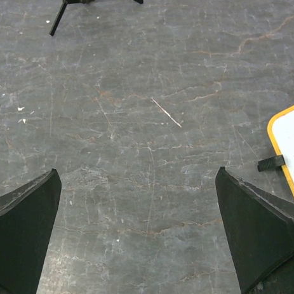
fingertips to the small black cap at 271,163: 25 cm
